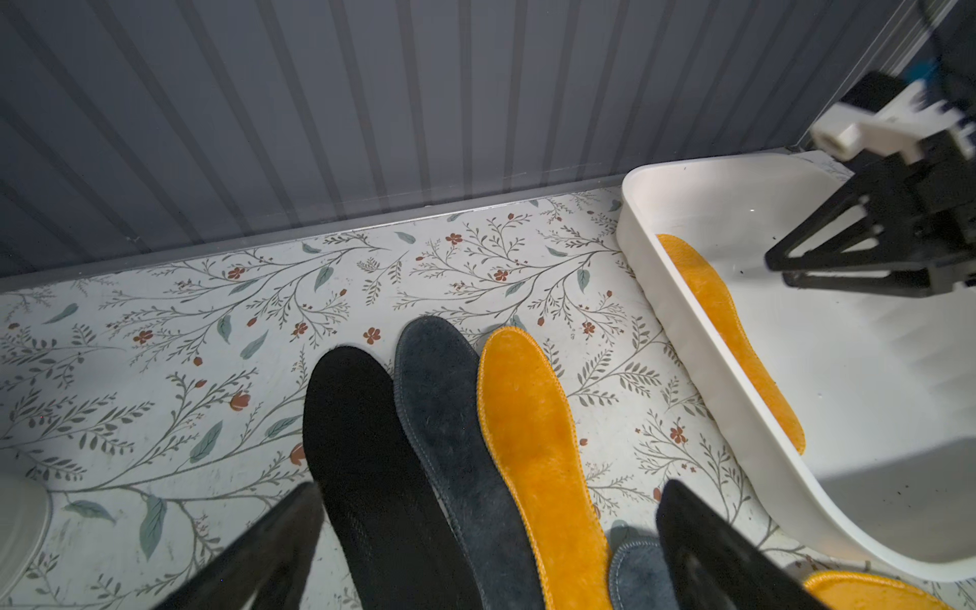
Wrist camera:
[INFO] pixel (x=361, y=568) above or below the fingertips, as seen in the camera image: below
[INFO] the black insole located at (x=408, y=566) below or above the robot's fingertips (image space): below
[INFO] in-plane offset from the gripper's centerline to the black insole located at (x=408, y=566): left: 53 mm / down: 160 mm
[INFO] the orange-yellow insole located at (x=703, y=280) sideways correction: right: 218 mm
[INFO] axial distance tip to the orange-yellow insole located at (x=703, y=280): 257 mm
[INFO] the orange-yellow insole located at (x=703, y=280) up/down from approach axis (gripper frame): down: 48 mm
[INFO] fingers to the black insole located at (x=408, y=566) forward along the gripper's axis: 67 mm
